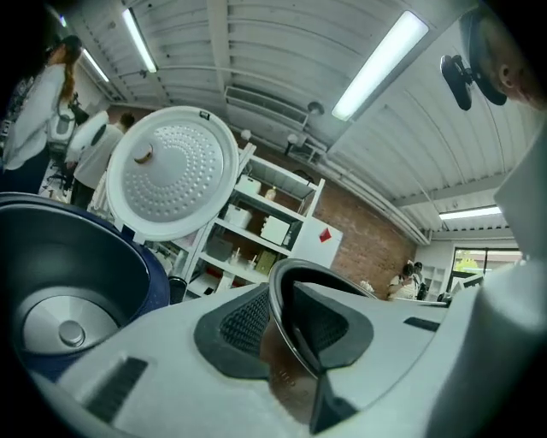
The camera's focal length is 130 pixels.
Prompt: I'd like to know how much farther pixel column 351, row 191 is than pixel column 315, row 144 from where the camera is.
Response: 52 centimeters

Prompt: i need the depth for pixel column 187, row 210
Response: 19 centimeters

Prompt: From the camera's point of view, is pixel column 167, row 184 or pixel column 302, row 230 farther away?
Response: Pixel column 302, row 230

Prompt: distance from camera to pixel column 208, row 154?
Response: 20 centimeters

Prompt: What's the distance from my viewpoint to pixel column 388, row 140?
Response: 128 centimeters

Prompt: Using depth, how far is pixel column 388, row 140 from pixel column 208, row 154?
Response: 218 centimeters

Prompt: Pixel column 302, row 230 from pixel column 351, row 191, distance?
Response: 164 centimeters

